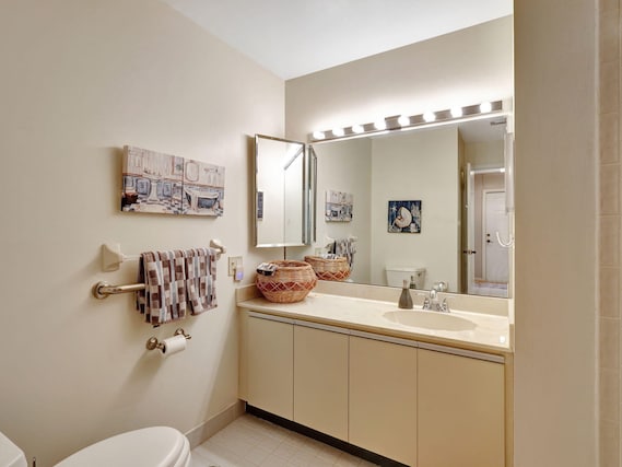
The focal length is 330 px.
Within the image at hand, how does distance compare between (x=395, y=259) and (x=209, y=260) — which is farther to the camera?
(x=395, y=259)

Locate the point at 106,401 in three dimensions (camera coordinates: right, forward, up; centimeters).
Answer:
(-93, 143, -76)

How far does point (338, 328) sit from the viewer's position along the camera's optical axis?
69.0 inches

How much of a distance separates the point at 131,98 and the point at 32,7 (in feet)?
1.46

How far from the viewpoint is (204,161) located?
1.89 m

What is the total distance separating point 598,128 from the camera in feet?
3.25

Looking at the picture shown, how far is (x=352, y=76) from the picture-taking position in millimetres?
2288

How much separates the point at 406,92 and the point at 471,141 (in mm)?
520

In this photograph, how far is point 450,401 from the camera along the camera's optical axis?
1459 mm

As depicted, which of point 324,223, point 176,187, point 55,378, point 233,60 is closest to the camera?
point 55,378

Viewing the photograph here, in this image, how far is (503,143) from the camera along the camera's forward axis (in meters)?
1.85

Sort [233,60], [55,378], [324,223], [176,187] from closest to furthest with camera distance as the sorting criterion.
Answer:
1. [55,378]
2. [176,187]
3. [233,60]
4. [324,223]

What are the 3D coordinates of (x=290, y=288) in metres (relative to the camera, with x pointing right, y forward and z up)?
(-0.14, 2.11, -0.35)

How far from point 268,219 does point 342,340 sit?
1.00 metres

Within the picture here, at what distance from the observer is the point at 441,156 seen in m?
2.06

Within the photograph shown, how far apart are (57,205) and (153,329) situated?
74cm

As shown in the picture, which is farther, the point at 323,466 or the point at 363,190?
the point at 363,190

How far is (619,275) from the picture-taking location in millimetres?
959

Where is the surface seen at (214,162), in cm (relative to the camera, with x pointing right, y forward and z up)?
(-59, 196, 43)

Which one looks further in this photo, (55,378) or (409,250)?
(409,250)

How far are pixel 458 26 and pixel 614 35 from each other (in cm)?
112

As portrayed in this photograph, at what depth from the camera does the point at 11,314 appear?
3.79 ft

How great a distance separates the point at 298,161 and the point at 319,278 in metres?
0.90
